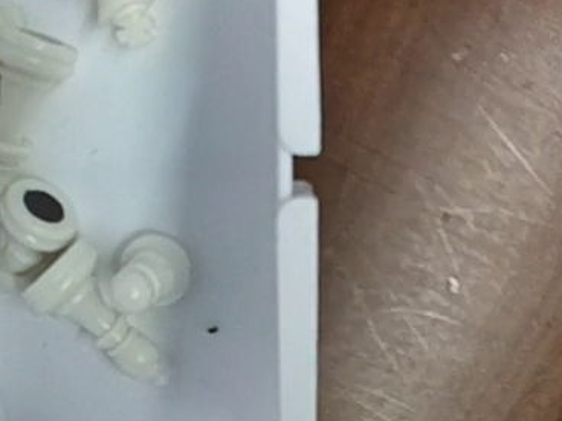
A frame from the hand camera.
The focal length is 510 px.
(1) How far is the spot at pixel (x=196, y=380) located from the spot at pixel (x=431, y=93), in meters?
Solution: ~0.090 m
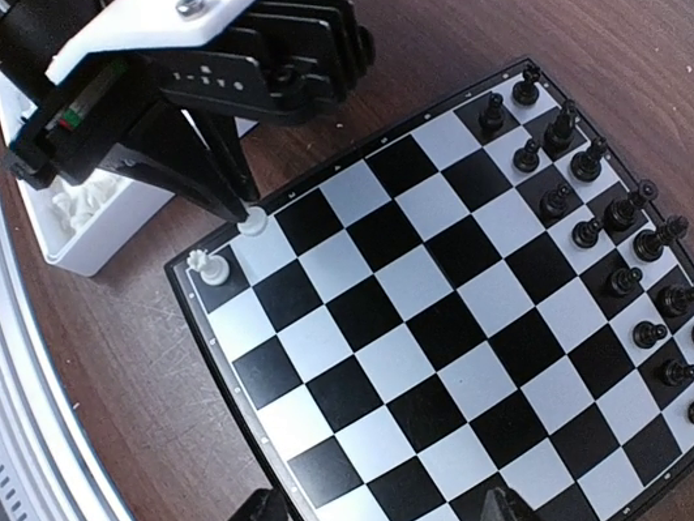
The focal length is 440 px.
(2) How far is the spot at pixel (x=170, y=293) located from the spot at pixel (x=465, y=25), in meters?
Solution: ~0.288 m
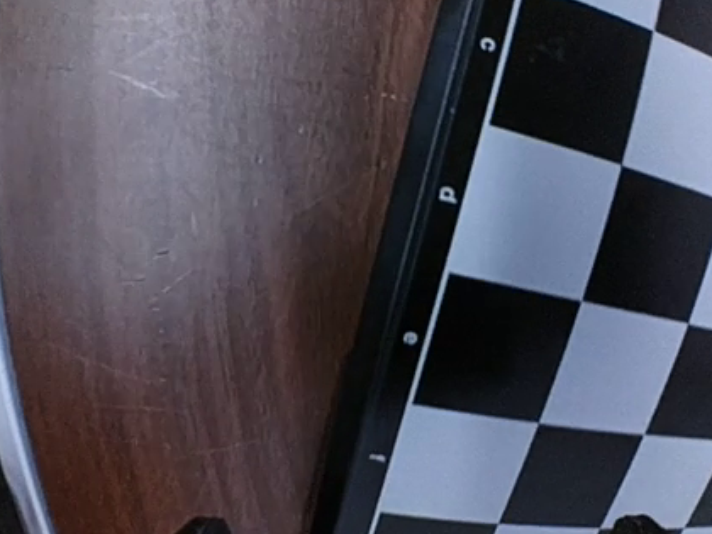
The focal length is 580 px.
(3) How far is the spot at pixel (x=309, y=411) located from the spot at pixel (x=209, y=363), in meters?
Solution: ~0.028 m
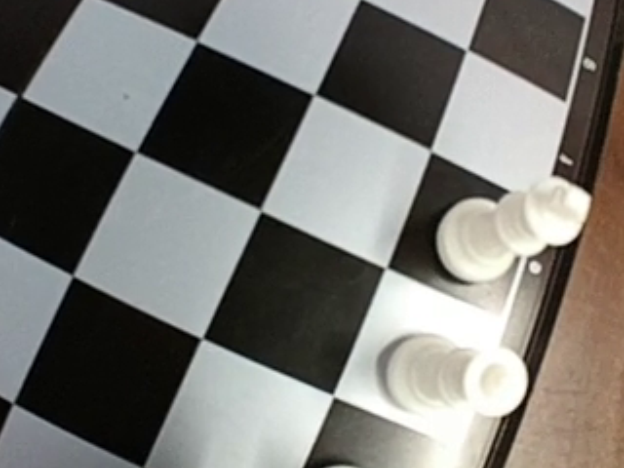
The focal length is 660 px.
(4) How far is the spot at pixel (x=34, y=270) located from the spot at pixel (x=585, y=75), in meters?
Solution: ~0.153 m
